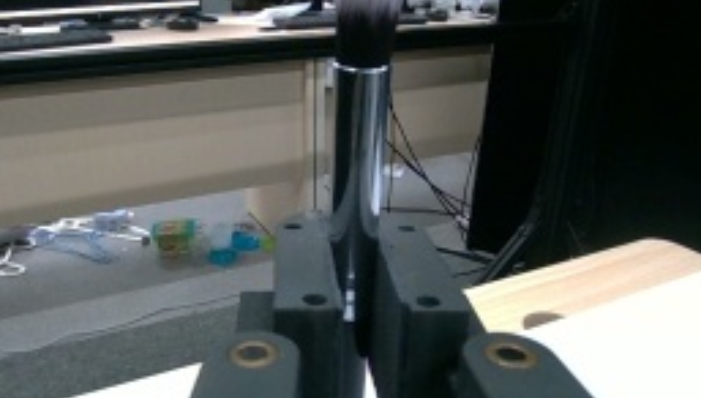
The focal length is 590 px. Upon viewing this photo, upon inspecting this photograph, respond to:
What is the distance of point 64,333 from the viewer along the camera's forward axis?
1582 mm

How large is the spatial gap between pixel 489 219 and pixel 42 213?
115.1 cm

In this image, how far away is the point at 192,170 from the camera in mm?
1576

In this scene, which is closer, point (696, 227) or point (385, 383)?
point (385, 383)

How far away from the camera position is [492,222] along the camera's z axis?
61.58 inches

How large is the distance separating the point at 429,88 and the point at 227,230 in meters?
0.859

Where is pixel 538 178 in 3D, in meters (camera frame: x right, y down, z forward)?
(0.452, -0.048, 1.486)

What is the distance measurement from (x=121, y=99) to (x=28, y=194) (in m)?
0.337

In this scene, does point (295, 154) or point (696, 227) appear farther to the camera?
point (295, 154)

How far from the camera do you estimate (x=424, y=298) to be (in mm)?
80

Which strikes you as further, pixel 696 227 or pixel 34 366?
pixel 34 366

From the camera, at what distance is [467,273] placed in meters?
1.752

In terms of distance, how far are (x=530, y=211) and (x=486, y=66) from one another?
50.6cm

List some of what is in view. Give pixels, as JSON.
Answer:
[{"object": "brush", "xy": [361, 140]}]

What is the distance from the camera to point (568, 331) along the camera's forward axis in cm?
48.8

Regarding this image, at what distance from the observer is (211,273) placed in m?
1.908

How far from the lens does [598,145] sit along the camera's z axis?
1.398m

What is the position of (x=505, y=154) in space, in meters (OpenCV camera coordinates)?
(0.371, -0.107, 1.472)
